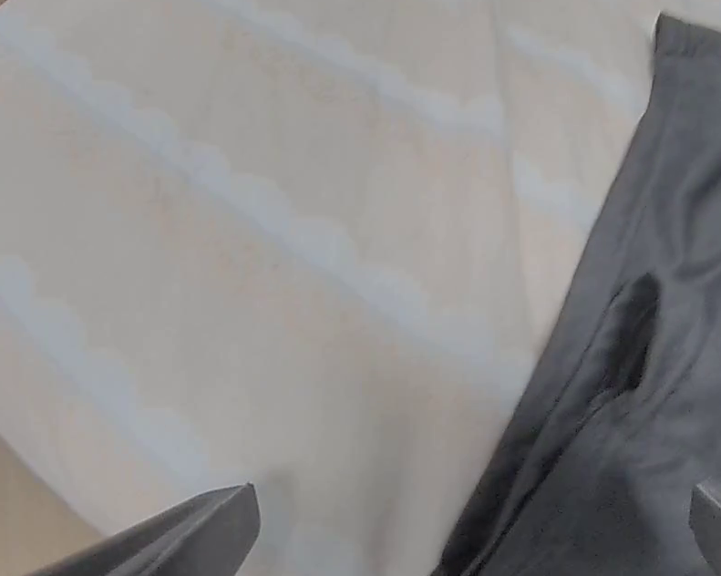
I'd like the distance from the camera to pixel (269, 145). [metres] 0.176 metres
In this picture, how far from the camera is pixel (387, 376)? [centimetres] 14.5 centimetres
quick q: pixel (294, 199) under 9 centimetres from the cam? no
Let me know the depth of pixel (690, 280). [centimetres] 15.1 centimetres
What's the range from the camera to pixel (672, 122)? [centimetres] 17.8 centimetres
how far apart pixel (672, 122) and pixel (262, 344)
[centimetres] 19.7 centimetres
